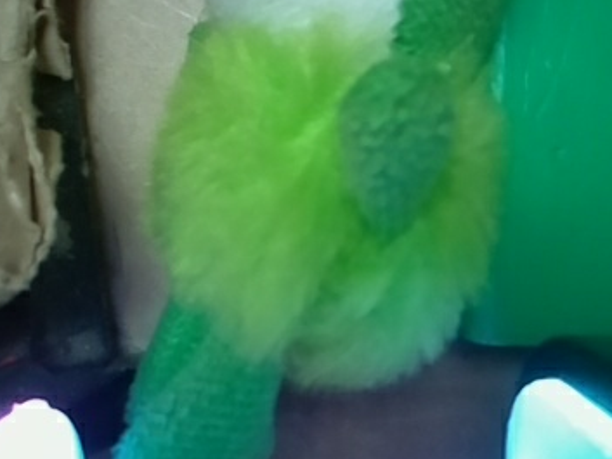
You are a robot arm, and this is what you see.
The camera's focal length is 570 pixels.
Q1. Estimate the camera's range to the point at <92, 250>.
A) 82 mm
B) 139 mm
C) 49 mm
D) 233 mm
A1. A)

Q2. Estimate, in the real 3D scene, the distance from the point at <42, 139> to the point at <85, 0>.
A) 66 mm
B) 25 mm
C) 108 mm
D) 40 mm
A2. B)

Q3. How far does the point at <92, 250> sit from the point at <600, 229>?
A) 69 mm
B) 34 mm
A3. A)

Q4. how far is the point at <592, 82> from the point at <449, 446> in real life
A) 75 mm
B) 37 mm
C) 26 mm
D) 53 mm
A4. D)

Q5. Camera distance of the point at <42, 139>?
A) 74 mm
B) 36 mm
A5. A)

Q6. In this image, is the point at <449, 446> over 200 mm away from the camera?
A) No
B) Yes
A6. A)

Q7. Would the point at <592, 82> be more than 100 mm from the camera in this shot?
A) No
B) Yes
A7. A)

